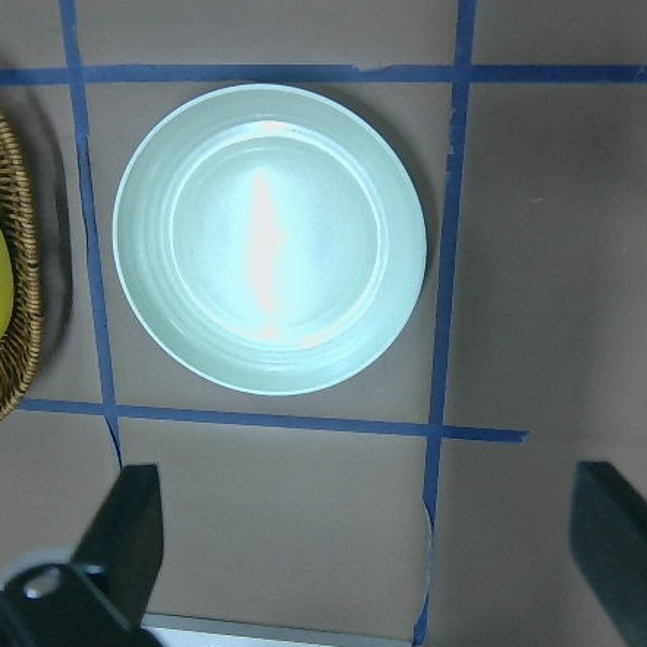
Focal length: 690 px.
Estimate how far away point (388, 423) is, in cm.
48.1
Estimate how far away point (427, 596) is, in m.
0.527
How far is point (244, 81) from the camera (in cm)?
41.7
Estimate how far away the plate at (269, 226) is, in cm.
43.5
